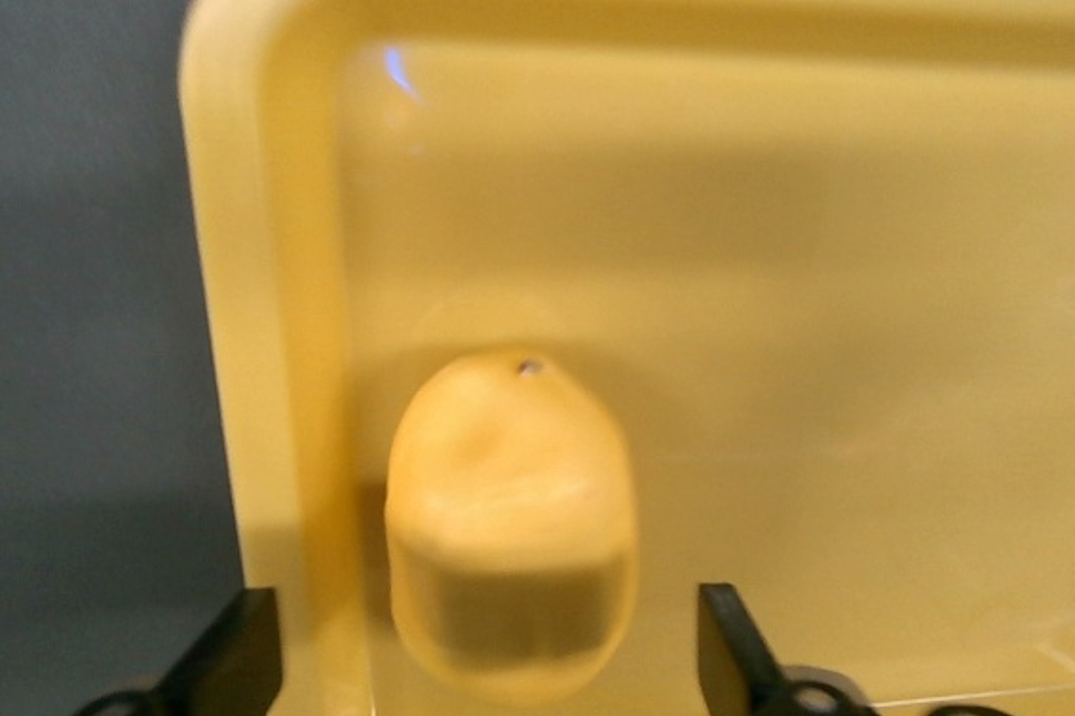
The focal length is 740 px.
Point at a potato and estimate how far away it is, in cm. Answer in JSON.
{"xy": [513, 523], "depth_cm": 16.4}
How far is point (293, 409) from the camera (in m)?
0.17
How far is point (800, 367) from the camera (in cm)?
20.8
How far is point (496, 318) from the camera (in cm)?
18.8
